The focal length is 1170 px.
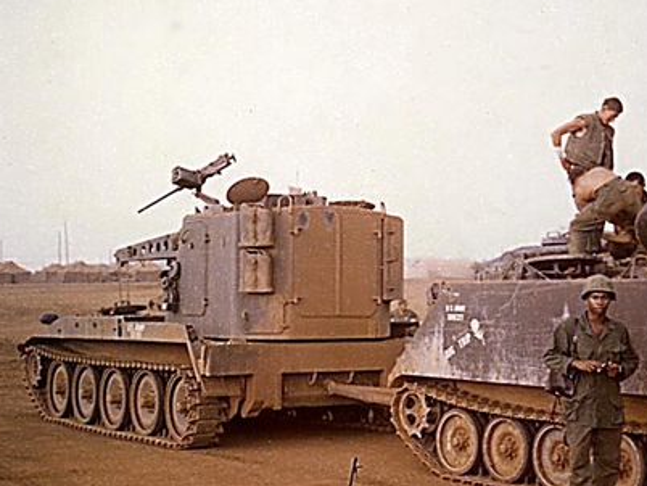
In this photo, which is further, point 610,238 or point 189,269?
point 189,269

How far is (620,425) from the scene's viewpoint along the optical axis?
25.0 feet

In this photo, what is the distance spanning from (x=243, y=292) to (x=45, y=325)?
156 inches

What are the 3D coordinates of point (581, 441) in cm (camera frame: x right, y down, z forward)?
(170, 131, 765)

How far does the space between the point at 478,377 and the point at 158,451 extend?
402 cm

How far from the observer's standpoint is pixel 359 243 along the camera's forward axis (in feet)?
41.8

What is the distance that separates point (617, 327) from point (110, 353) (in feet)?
25.0

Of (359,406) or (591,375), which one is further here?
(359,406)

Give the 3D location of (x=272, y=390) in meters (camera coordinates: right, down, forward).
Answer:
(-0.52, 1.51, 12.03)

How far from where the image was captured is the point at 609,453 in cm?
768

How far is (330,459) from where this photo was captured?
11387mm

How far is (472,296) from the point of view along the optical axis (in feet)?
31.8

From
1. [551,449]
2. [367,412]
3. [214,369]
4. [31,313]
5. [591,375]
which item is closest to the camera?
[591,375]

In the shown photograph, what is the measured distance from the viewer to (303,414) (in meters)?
14.4

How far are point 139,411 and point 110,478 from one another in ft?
9.37

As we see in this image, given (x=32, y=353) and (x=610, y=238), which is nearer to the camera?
(x=610, y=238)

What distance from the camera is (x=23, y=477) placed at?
10367mm

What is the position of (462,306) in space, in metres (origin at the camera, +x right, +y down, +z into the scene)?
(1.17, 0.53, 9.79)

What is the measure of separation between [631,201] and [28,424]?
852 centimetres

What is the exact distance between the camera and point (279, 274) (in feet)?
40.6

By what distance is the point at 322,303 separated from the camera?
12.5 metres

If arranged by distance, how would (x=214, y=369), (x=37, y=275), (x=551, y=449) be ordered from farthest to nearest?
(x=37, y=275) > (x=214, y=369) > (x=551, y=449)

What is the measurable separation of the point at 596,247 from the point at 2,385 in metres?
13.1
